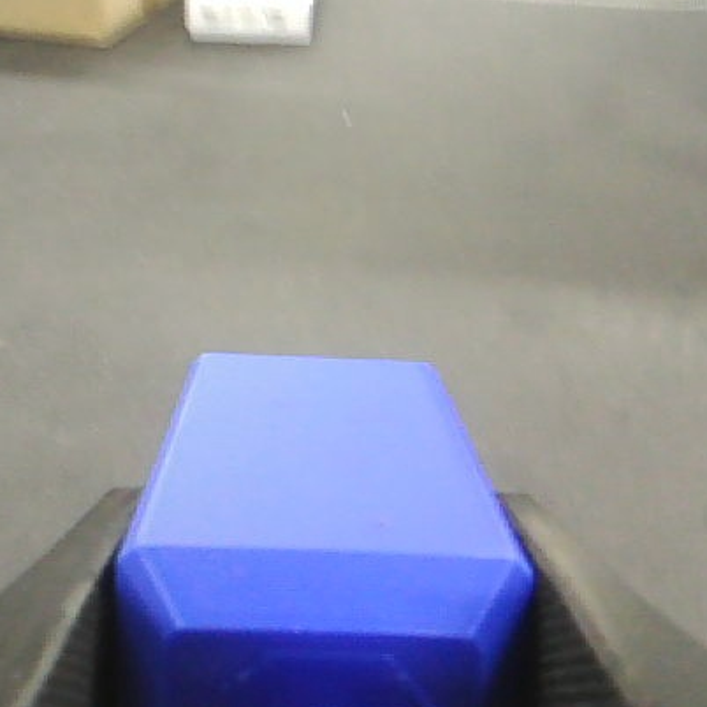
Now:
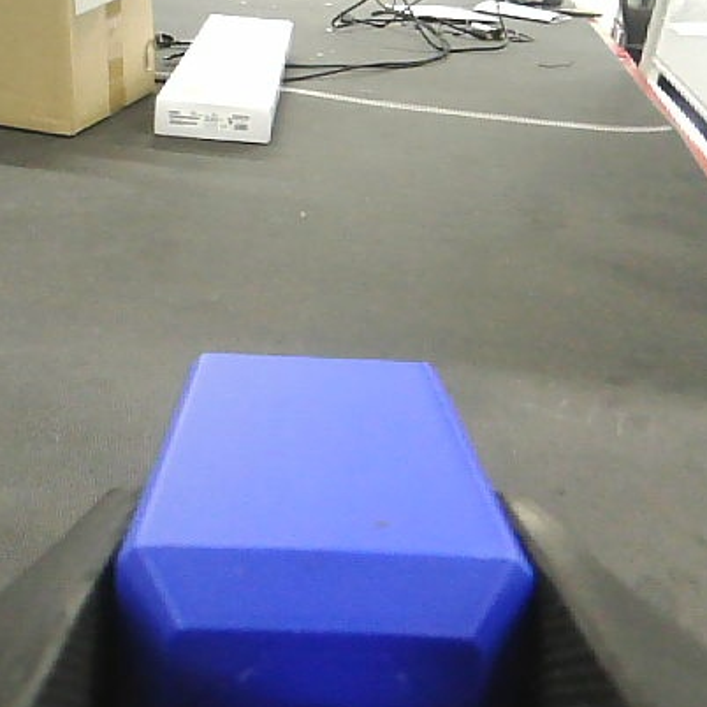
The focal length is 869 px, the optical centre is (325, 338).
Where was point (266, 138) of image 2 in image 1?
[306, 35]
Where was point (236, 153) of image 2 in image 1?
[275, 53]
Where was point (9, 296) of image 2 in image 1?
[52, 224]
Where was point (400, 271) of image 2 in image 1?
[451, 178]
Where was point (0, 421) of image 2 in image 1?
[52, 359]
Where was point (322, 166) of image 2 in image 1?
[366, 61]
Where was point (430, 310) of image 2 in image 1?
[483, 220]
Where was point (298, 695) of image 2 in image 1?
moved
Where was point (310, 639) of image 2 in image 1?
moved
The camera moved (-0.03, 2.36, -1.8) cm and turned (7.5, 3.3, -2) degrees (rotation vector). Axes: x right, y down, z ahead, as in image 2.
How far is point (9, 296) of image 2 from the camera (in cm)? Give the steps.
Same point in image 1: (52, 224)
Lens distortion: small
Without the rotation = (52, 224) rotated by (-7.5, -3.3, 2) degrees = (1, 327)
Parallax in y = 327 − 296 = 31 px
Pixels from centre = 327 − 338 = -11 px
Depth = (focal length × move down − pixels from centre × move ahead) / parallax = (869 × 2.36 − (-11) × (-1.8)) / 31 = (2050.84 − 19.8) / 31 = 2031.04 / 31 = 65.5 cm
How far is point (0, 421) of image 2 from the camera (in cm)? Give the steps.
Same point in image 1: (52, 359)
Lens distortion: small
Without the rotation = (52, 359) rotated by (-7.5, -3.3, 2) degrees = (-10, 465)
Parallax in y = 465 − 421 = 44 px
Pixels from centre = 465 − 338 = 127 px
Depth = (focal length × move down − pixels from centre × move ahead) / parallax = (869 × 2.36 − 127 × (-1.8)) / 44 = (2050.84 − (-228.6)) / 44 = 2279.44 / 44 = 51.8 cm
